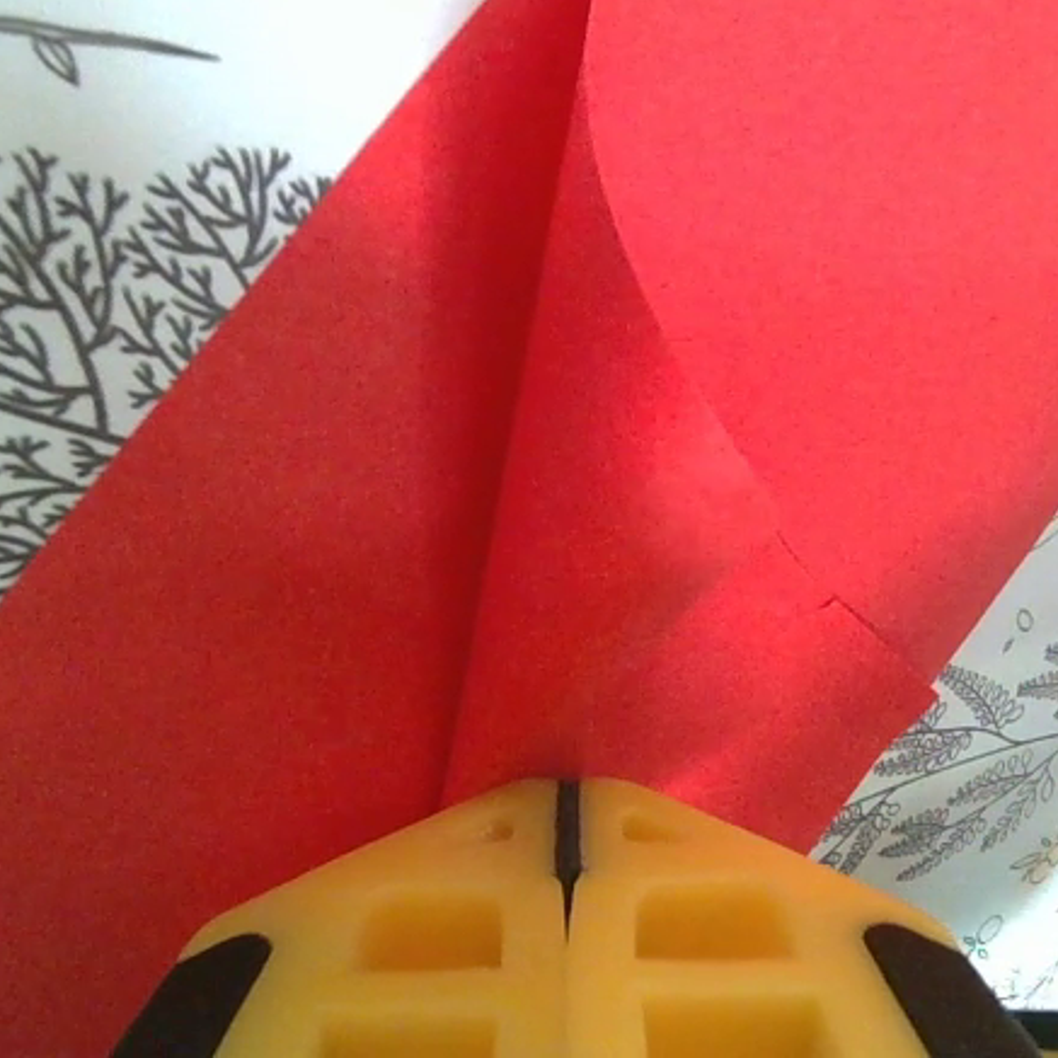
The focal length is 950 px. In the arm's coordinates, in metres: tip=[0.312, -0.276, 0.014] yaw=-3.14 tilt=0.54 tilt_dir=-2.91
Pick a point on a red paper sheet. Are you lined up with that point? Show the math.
Red paper sheet: pixel (693, 354)
Spot straight below the gripper: (558, 815)
Error right in the picture ≈ 0.014 m
Error up in the picture ≈ 0.045 m
Picture right, in the arm's axes = (cos(yaw), sin(yaw)) = (cos(-3.14), sin(-3.14)) = (-1.000, -0.002)
Picture up, in the arm's axes = (-sin(yaw), cos(yaw)) = (0.002, -1.000)
Move = error right × picture right + error up × picture up = 0.014 × (-1.000, -0.002) + 0.045 × (0.002, -1.000) = (-0.014, -0.045) m
New position = tip + move = (0.312, -0.276) + (-0.014, -0.045) = (0.298, -0.321) m
Distance to move = √((-0.014)² + (-0.045)²) = 0.047 m
Lined up (within 0.02 m)? 0.047 ≥ 0.02, so no
